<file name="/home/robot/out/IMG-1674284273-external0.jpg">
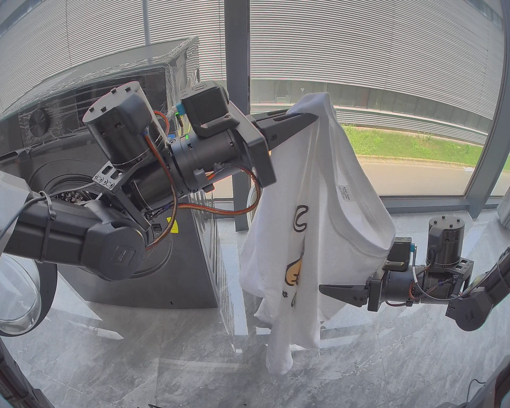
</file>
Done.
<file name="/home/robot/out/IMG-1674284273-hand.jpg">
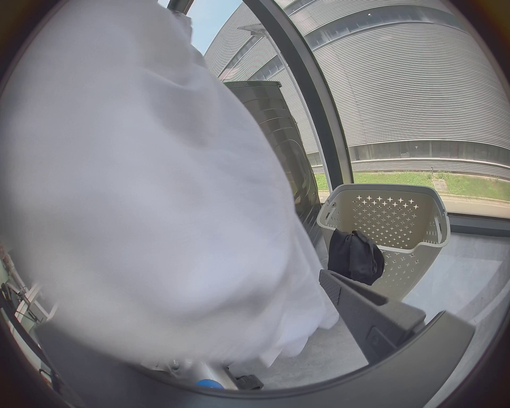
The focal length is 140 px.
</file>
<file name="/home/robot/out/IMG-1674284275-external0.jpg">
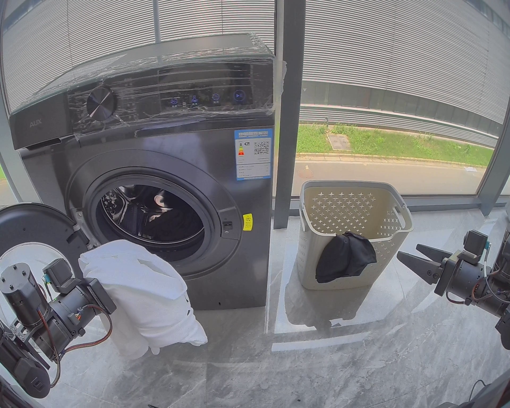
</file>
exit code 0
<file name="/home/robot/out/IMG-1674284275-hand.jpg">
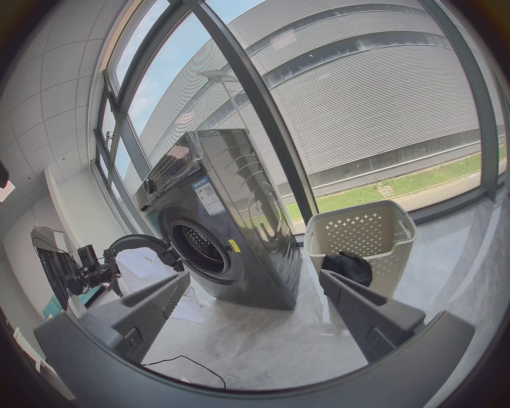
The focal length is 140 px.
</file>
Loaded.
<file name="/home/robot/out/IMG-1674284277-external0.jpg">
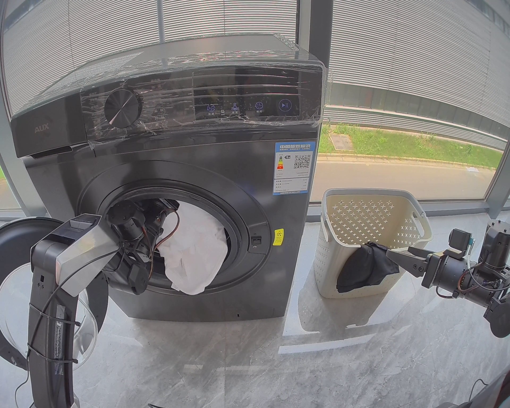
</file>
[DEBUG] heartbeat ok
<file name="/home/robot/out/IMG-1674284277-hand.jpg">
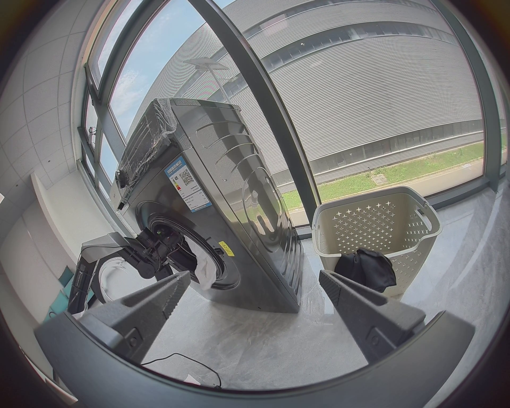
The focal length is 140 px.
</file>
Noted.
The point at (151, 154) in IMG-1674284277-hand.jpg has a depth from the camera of 257 mm.
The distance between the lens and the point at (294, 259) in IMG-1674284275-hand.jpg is 724 mm.
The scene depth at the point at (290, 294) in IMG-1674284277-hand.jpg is 481 mm.
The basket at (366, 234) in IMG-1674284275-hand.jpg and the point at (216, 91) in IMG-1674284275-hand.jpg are 1166 mm apart.
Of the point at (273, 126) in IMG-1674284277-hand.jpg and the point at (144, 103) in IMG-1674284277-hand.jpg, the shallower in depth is the point at (273, 126) in IMG-1674284277-hand.jpg.
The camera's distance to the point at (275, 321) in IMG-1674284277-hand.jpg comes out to 545 mm.
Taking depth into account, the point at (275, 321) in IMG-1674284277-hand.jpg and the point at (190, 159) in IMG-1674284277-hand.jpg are 760 mm apart.
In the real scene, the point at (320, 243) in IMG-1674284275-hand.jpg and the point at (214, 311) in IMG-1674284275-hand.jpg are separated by 801 mm, point to point.
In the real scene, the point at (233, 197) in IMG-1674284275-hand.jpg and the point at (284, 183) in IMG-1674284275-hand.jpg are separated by 507 mm, point to point.
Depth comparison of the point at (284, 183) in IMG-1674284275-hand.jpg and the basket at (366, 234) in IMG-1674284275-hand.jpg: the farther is the point at (284, 183) in IMG-1674284275-hand.jpg.
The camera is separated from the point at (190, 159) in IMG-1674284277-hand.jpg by 244 mm.
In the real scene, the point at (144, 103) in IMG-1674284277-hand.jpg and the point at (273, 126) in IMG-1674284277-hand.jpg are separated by 1112 mm, point to point.
